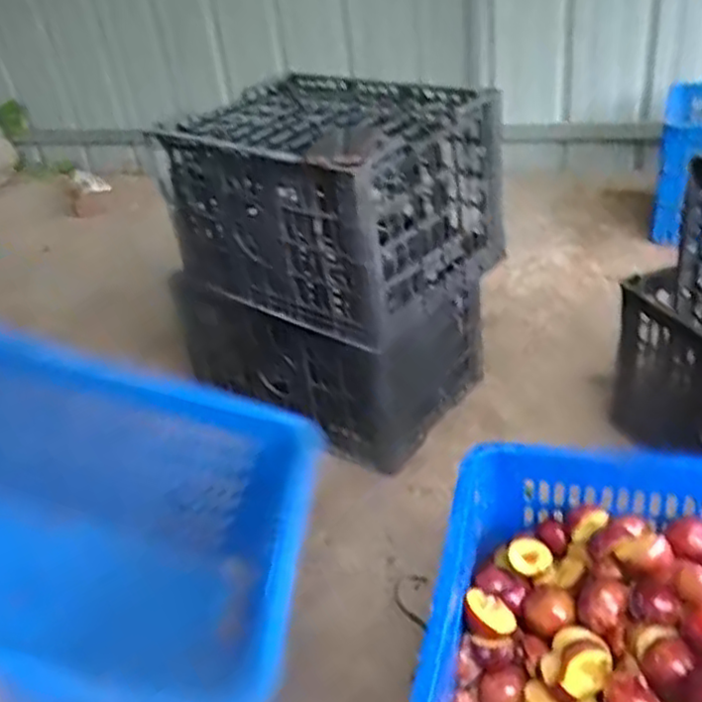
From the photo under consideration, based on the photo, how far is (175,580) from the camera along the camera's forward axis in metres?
1.056

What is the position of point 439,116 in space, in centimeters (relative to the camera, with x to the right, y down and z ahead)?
(13.5, -35.8, 109.2)

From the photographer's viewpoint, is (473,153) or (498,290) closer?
(473,153)

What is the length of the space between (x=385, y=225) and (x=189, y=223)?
394 millimetres

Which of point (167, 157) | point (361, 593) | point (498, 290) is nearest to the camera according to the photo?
point (361, 593)

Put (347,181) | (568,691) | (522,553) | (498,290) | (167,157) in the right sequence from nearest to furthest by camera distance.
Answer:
(568,691)
(522,553)
(347,181)
(167,157)
(498,290)

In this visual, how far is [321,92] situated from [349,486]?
0.719m

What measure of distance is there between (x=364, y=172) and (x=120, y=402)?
0.442m

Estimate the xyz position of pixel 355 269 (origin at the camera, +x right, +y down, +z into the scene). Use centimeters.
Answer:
(0.7, -12.3, 107.2)

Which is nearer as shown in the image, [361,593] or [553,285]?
[361,593]

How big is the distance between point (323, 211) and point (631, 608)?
2.072 feet

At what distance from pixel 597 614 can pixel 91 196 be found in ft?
7.507

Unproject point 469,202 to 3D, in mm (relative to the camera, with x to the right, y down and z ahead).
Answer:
(195, -244, 1177)

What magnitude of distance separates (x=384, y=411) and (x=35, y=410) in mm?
629

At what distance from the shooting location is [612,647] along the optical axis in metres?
0.690

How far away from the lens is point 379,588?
1.093 m

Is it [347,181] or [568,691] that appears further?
[347,181]

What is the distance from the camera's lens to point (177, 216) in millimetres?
1252

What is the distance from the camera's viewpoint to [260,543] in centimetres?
101.2

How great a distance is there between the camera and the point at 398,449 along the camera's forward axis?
54.29 inches

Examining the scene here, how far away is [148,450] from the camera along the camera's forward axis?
96.9cm

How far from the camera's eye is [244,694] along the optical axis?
1.041m

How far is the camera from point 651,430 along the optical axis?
1.184 meters
